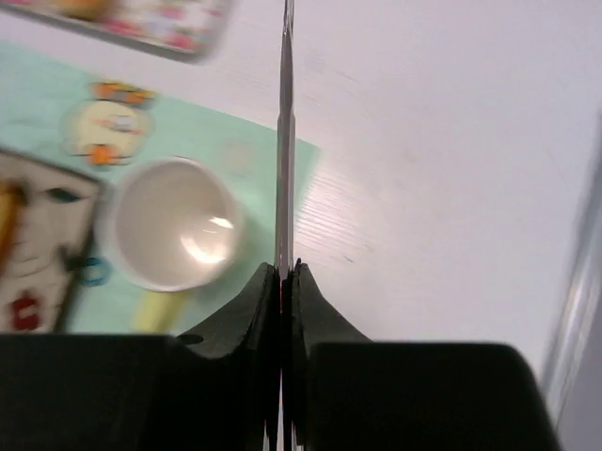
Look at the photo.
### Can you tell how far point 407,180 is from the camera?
It's 346 mm away.

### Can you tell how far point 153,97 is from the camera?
It's 355 mm away.

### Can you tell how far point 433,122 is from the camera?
It's 352 mm away.

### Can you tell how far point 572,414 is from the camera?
It's 30 mm away.

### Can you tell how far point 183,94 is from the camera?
It's 355 mm away.

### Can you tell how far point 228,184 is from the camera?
It's 346 mm away.

